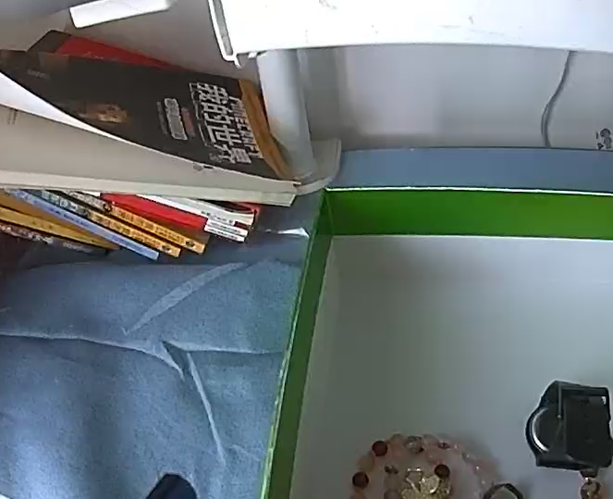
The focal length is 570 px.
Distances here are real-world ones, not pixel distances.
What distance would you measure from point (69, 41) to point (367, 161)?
276 millimetres

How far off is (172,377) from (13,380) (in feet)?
0.416

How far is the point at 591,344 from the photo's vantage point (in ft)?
0.963

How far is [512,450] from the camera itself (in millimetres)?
259

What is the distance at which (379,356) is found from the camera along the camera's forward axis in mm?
314

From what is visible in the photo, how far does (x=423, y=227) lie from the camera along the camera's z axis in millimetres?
319

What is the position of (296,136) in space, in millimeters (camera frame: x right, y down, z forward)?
(-9, -84, 421)

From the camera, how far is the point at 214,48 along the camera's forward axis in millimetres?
450

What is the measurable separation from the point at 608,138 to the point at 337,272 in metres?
0.307

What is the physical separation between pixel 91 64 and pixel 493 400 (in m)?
0.368

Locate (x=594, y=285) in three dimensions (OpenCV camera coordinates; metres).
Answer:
(0.176, 0.019, 0.317)

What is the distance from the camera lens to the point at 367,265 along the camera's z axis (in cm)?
33.7

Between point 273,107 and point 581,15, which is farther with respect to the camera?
point 273,107

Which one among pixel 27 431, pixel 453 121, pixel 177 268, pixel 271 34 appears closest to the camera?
pixel 271 34

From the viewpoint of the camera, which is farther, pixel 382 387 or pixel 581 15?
pixel 382 387

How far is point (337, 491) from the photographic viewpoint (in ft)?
0.848

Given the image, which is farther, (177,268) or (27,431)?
(177,268)

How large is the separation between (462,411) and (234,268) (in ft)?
0.569

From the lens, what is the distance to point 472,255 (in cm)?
32.4

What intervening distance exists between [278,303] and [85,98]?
195mm

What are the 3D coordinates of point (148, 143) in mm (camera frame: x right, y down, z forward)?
(-101, -68, 348)

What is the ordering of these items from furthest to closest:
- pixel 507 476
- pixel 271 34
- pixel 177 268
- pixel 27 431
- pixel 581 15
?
pixel 177 268, pixel 27 431, pixel 507 476, pixel 271 34, pixel 581 15

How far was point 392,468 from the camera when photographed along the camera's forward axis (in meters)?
0.258
